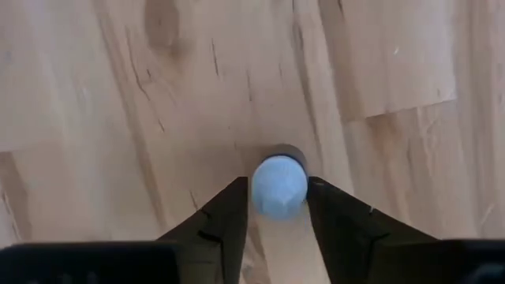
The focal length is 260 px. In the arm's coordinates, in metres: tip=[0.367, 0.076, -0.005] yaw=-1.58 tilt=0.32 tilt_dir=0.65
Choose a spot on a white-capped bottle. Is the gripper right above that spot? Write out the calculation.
White-capped bottle: pixel (278, 185)
Going straight down, the gripper lands at: (282, 186)
Gap right in the picture ≈ 0.000 m
Gap up in the picture ≈ 0.004 m
Picture right, in the arm's axes = (cos(yaw), sin(yaw)) = (cos(-1.58), sin(-1.58)) = (-0.009, -1.000)
Picture up, in the arm's axes = (-sin(yaw), cos(yaw)) = (1.000, -0.009)
Move = gap right * picture right + gap up * picture up = 0.000 * (-0.009, -1.000) + 0.004 * (1.000, -0.009) = (0.004, 0.000) m
Target = tip + move = (0.367, 0.076) + (0.004, 0.000) = (0.371, 0.076) m
Length of the move = sqrt(0.004^2 + 0.000^2) = 0.004 m
Lined up (within 0.02 m)? 0.004 < 0.02, so yes
